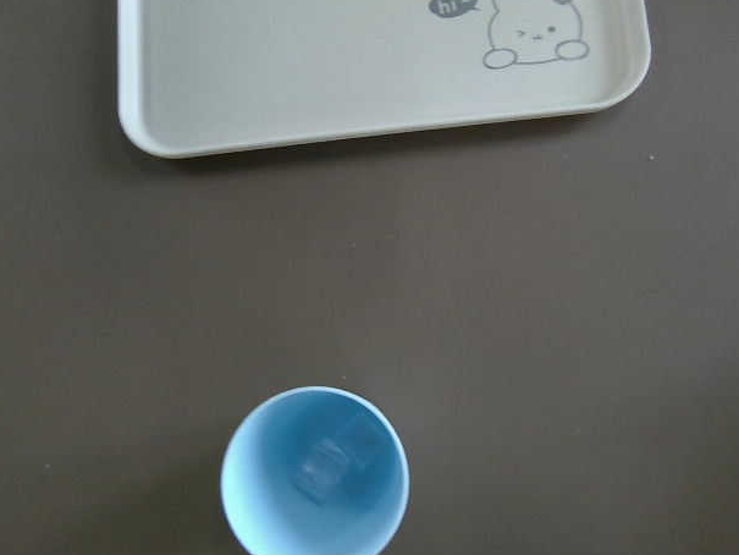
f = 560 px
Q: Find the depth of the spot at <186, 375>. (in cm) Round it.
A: Maybe 33 cm.
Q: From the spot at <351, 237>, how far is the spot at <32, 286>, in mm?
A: Roughly 196 mm.
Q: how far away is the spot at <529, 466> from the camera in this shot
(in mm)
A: 303 mm from the camera.
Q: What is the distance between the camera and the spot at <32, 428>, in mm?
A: Roughly 329 mm.
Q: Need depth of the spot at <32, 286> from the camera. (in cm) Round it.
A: Its depth is about 34 cm.
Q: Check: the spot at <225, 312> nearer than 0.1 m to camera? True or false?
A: false
